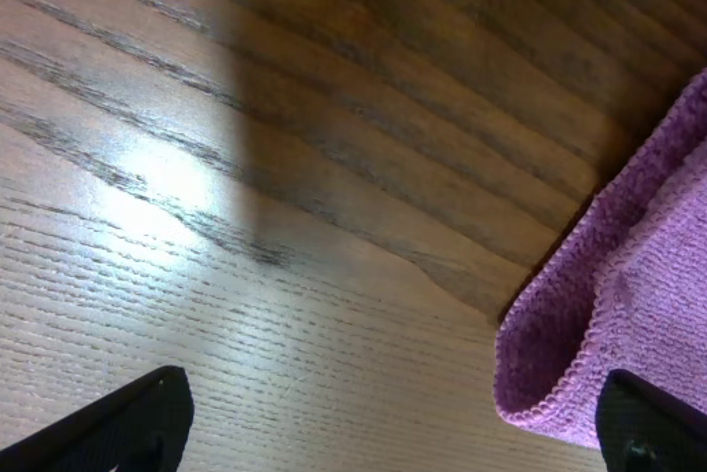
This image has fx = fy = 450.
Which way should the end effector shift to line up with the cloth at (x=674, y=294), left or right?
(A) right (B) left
(A) right
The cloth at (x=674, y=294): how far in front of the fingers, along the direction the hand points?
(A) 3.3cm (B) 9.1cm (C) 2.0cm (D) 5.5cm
(A) 3.3cm
